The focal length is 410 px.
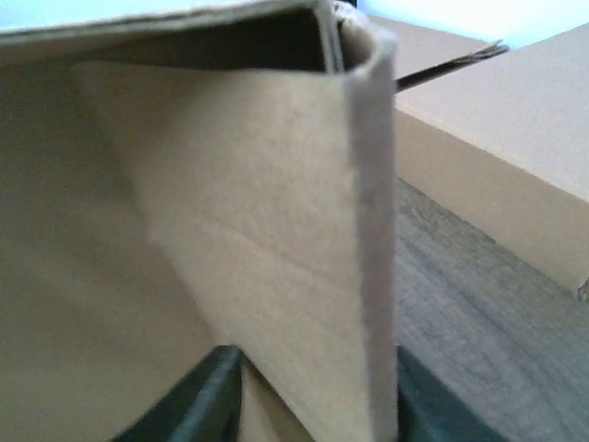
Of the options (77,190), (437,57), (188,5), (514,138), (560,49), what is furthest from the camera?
(188,5)

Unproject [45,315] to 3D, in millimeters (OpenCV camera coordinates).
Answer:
(-75, 28, 122)

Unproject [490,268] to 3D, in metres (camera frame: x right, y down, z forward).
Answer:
(0.122, 0.029, 0.251)

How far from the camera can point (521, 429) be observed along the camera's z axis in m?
0.178

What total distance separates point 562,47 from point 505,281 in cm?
23.8

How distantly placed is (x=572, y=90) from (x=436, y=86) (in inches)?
3.71

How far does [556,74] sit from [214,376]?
0.347 meters

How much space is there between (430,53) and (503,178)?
0.325 meters

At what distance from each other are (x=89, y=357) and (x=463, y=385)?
0.168 metres

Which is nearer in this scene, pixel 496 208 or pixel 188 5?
pixel 496 208

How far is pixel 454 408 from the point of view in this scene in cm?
6.4

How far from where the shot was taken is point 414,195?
31.5cm

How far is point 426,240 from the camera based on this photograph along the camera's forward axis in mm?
276

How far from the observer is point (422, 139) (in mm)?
290

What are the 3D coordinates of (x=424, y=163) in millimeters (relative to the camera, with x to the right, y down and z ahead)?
(96, -42, 299)

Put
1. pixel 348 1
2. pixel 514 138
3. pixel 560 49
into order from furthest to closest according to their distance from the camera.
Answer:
1. pixel 348 1
2. pixel 560 49
3. pixel 514 138

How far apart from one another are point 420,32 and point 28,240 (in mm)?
598

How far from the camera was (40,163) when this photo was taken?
106 mm

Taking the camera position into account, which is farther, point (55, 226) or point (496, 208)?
point (496, 208)

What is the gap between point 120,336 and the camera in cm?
12.7

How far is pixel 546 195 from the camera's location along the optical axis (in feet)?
0.715

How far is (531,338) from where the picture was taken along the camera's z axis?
8.31 inches

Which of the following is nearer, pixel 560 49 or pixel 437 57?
pixel 560 49
